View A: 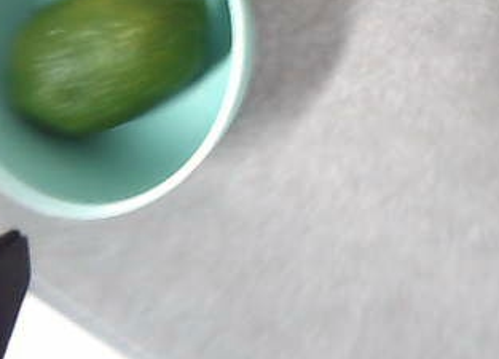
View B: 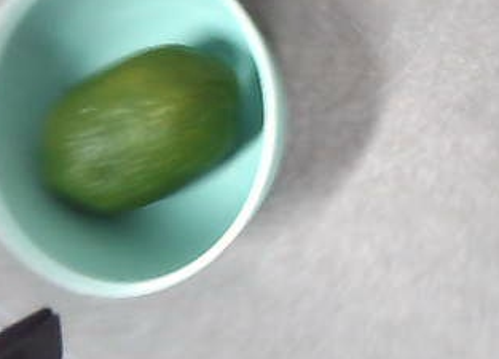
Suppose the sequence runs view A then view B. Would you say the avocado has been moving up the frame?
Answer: no
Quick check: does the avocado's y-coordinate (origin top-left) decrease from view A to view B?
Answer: no
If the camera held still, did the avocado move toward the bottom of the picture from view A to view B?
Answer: yes
